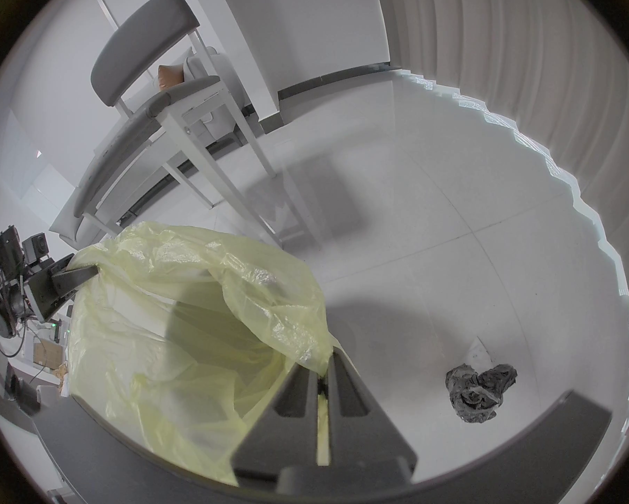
Which lies at a shorter distance from the camera: the spot at 431,248 or the spot at 454,340?
The spot at 454,340
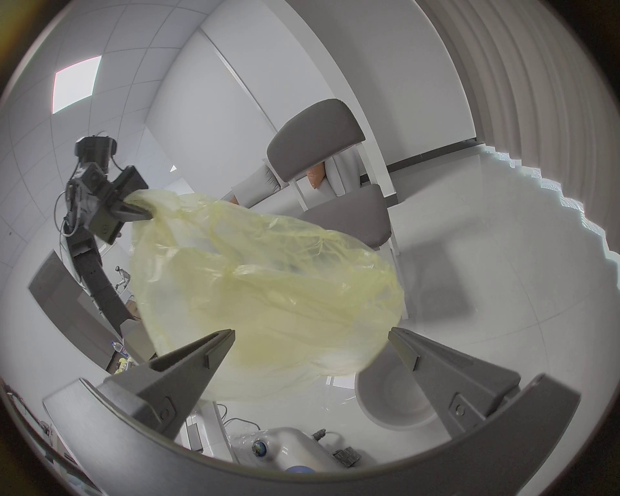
Which lies at a shorter distance from the camera: the spot at 379,237 or the spot at 268,134?
The spot at 379,237
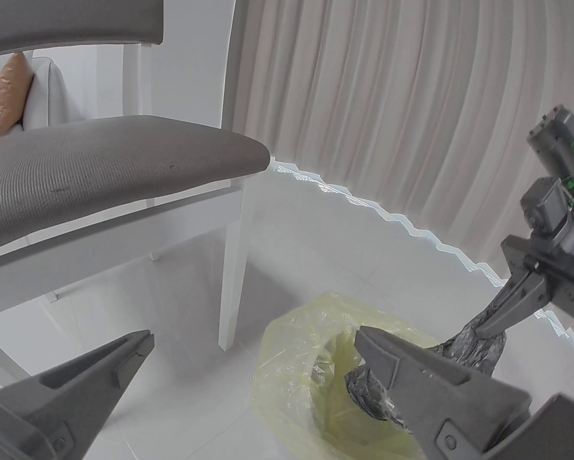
Which lies at a shorter distance from the camera: the spot at 225,91 or the spot at 249,416?
The spot at 249,416
